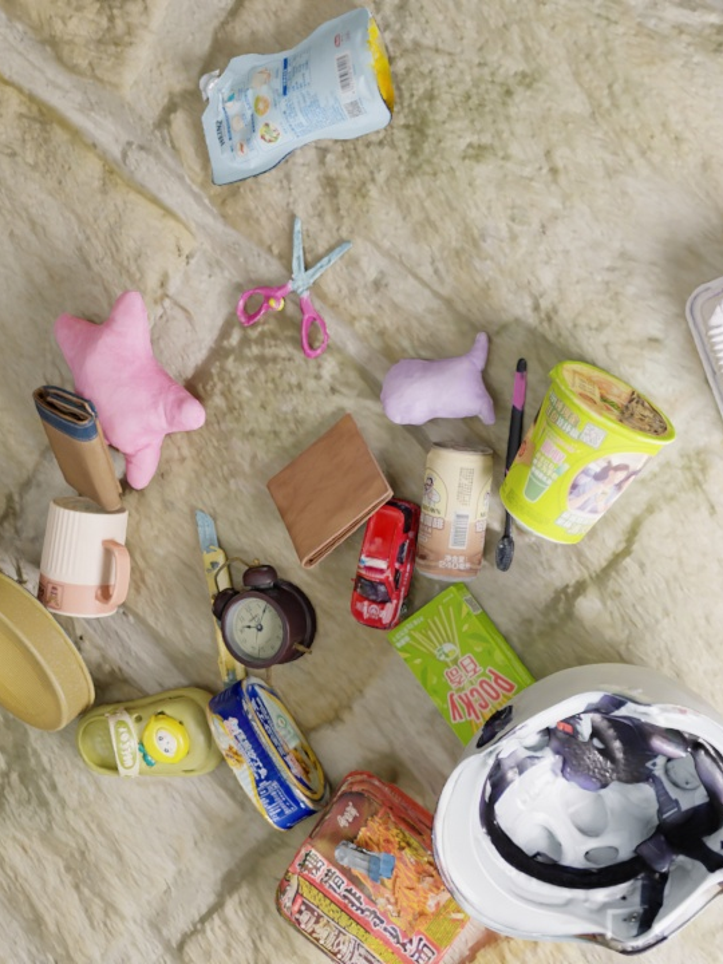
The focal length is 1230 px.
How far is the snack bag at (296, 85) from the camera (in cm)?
111.1
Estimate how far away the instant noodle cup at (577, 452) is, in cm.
100.7
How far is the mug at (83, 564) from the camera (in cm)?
123.5
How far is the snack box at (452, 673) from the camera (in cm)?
110.8
